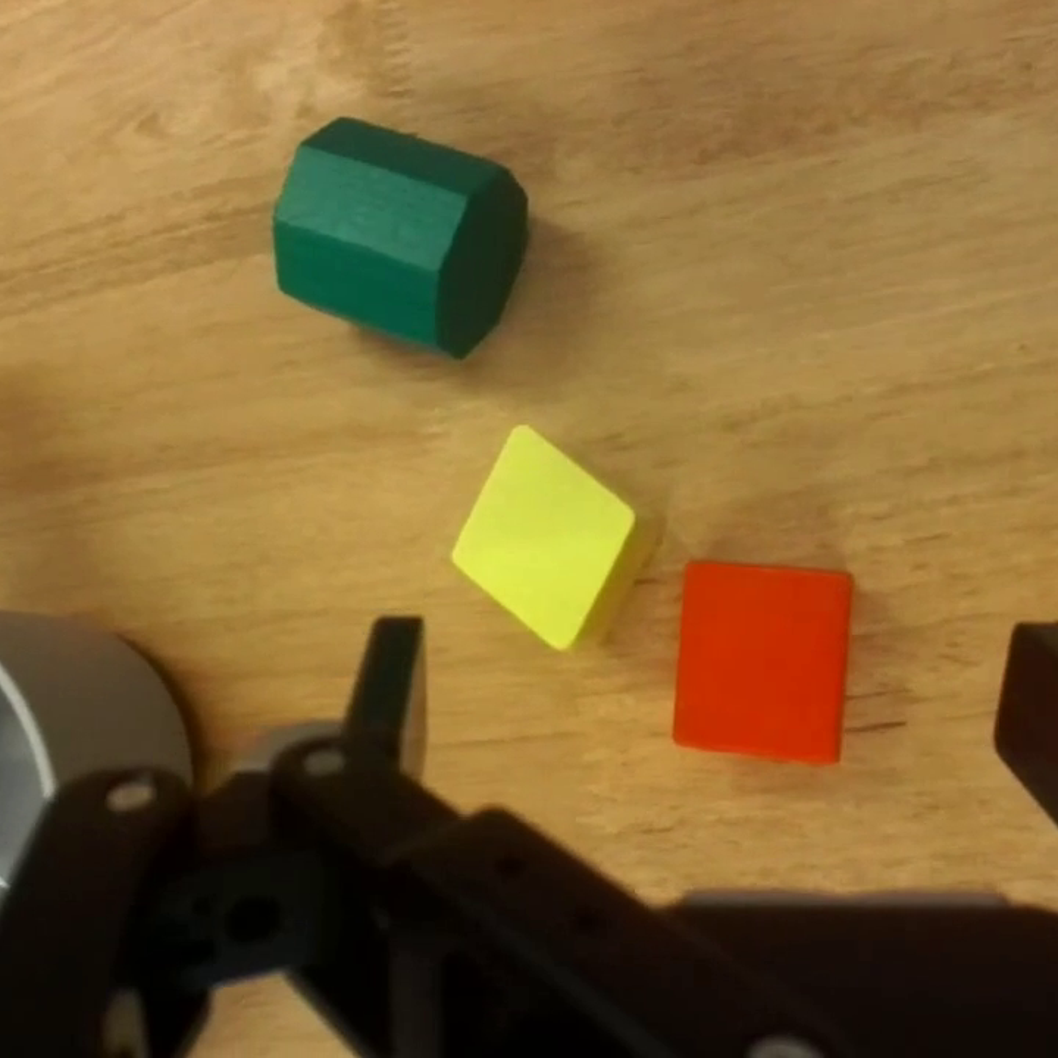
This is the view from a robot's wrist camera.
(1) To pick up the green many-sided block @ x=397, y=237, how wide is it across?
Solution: My estimate is 0.049m.
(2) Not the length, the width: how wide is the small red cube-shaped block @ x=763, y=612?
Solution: I'd say 0.027m.
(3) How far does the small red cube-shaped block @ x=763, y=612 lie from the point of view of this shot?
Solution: Depth: 0.182m.
